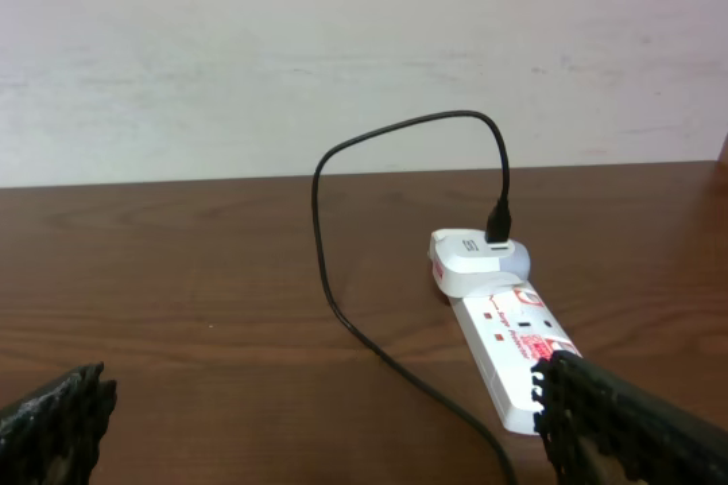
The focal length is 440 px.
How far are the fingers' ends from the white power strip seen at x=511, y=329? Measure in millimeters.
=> 245 mm
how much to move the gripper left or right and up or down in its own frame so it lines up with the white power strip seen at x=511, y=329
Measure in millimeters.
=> right 135 mm, down 107 mm
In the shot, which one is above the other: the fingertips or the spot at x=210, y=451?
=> the fingertips
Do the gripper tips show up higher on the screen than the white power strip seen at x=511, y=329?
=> no
